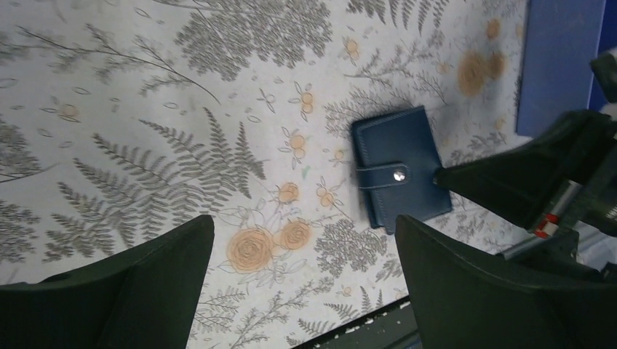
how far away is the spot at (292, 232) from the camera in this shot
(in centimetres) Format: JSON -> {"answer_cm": 27.7}
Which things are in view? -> Dark snap-strap holder, leaf-patterned surface, black gripper parts, blue object
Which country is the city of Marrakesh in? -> Marrakesh is in Morocco.
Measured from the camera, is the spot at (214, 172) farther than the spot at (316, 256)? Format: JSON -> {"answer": false}
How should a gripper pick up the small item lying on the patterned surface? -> Gently, by its opposite side edges
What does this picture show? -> A small dark item with a snap strap lies on a pale surface printed with leaves and flowers, with black gripper parts around it.
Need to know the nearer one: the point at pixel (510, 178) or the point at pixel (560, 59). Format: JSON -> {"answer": "point at pixel (510, 178)"}
